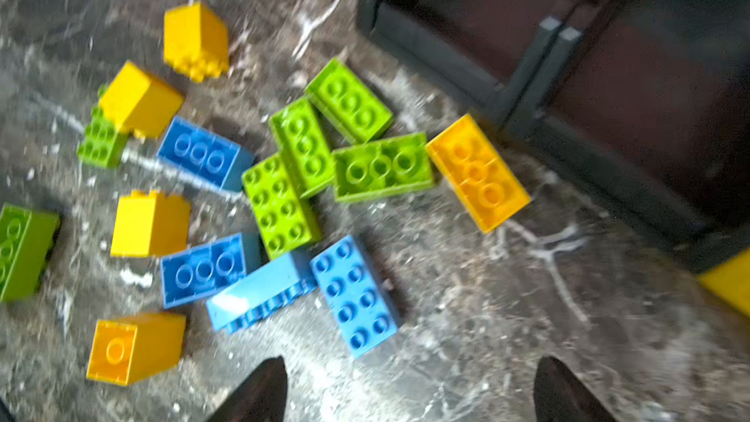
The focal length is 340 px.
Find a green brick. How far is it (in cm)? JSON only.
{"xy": [338, 94], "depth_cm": 24.7}
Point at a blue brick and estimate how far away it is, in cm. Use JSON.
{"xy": [362, 308], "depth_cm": 20.8}
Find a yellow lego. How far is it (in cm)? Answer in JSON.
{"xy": [491, 193], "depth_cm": 20.7}
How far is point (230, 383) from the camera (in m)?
0.239
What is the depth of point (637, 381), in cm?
19.5
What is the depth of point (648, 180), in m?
0.171
